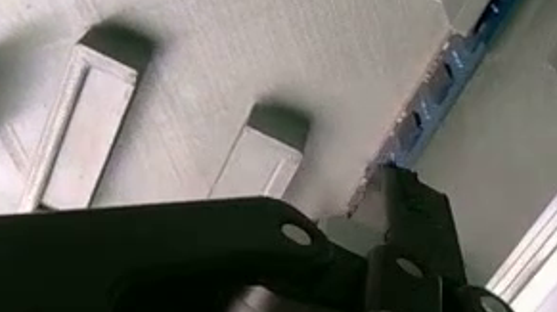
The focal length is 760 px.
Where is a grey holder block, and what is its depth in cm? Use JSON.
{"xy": [263, 161], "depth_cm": 20.8}
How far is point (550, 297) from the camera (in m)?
0.251
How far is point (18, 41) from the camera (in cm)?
20.1
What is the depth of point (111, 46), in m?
0.195
